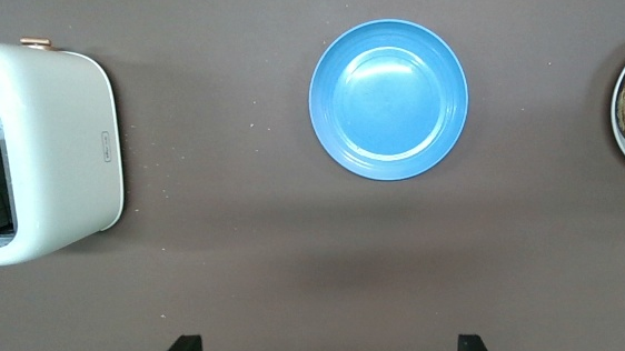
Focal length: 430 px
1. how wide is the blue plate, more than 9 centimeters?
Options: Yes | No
Yes
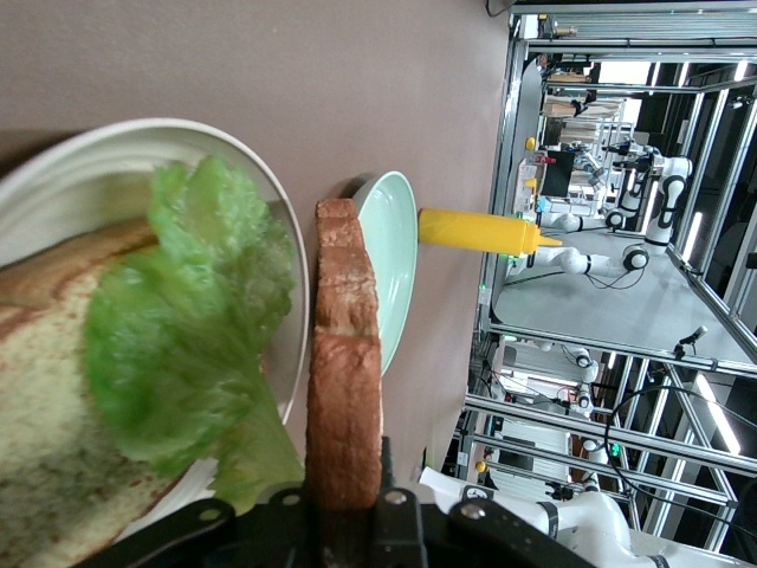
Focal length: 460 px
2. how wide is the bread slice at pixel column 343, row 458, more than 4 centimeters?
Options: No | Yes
No
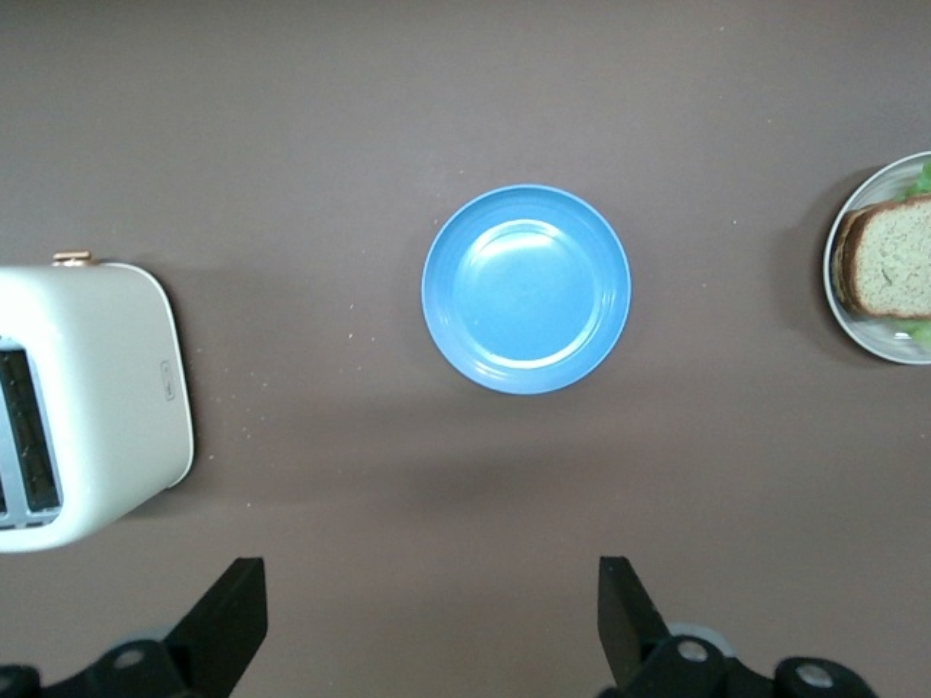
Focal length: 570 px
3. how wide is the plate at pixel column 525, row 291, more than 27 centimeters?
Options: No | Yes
No
